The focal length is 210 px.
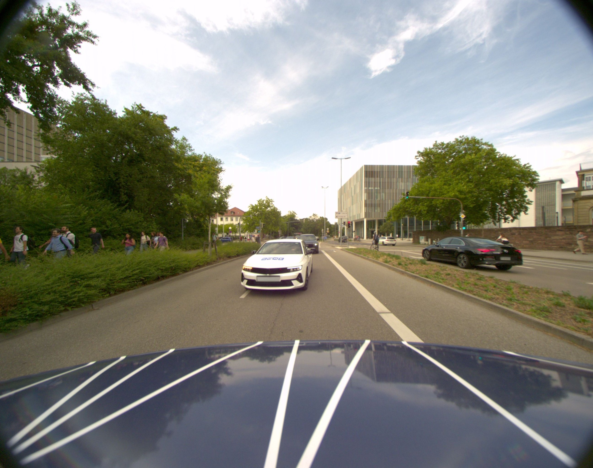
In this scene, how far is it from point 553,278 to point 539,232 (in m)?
17.9

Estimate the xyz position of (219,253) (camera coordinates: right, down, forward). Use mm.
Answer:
(-4927, 1059, 13140)

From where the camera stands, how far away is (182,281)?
25.6 feet

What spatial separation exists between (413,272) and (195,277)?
346 inches

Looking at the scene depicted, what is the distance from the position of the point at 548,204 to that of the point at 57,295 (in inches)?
2798

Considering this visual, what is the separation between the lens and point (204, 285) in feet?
23.8

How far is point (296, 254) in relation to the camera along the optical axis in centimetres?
730

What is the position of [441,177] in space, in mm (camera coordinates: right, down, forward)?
(21738, -8818, 31432)

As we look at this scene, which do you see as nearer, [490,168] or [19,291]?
[19,291]

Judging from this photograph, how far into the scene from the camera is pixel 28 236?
8715mm

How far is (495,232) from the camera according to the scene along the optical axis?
23849 mm

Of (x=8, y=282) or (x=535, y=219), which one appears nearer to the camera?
(x=8, y=282)

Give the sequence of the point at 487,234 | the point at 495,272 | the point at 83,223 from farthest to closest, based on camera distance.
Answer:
1. the point at 487,234
2. the point at 83,223
3. the point at 495,272

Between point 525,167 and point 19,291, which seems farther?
point 525,167

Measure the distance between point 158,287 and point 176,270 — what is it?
3.52 feet

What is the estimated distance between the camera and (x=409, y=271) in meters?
8.58

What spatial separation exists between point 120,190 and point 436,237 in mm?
39513

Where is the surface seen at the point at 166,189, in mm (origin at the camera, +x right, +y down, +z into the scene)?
(-10551, -3738, 16737)

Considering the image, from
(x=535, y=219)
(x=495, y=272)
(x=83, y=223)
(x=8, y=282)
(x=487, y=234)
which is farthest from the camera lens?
(x=535, y=219)

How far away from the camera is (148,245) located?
43.2 feet

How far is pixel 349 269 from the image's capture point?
9.66 meters

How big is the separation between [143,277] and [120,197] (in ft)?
35.4

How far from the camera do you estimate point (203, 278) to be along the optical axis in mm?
8425
